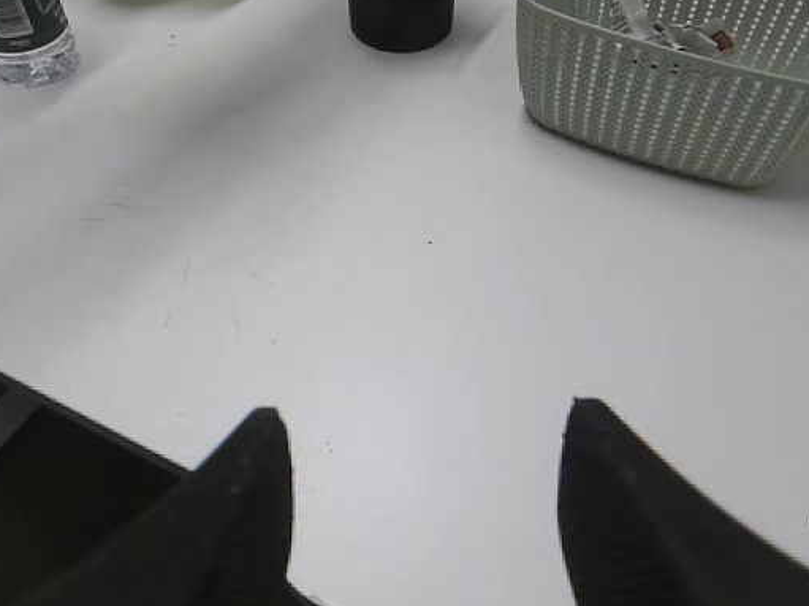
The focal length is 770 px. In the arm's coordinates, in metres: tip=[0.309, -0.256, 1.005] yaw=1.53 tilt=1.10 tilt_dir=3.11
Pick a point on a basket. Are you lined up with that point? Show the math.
Basket: pixel (686, 73)
Spot straight below the gripper: below the picture
Offset right in the picture ≈ 0.143 m
Offset up in the picture ≈ 0.304 m
Picture right, in the arm's axes = (cos(yaw), sin(yaw)) = (cos(1.53), sin(1.53)) = (0.041, 0.999)
Picture up, in the arm's axes = (-sin(yaw), cos(yaw)) = (-0.999, 0.041)
Move = offset right × picture right + offset up × picture up = 0.143 × (0.041, 0.999) + 0.304 × (-0.999, 0.041) = (-0.298, 0.155) m
Target = tip + move = (0.309, -0.256) + (-0.298, 0.155) = (0.011, -0.101) m
Distance to move = √((-0.298)² + 0.155²) = 0.336 m
Lined up (within 0.02 m)? 0.336 ≥ 0.02, so no
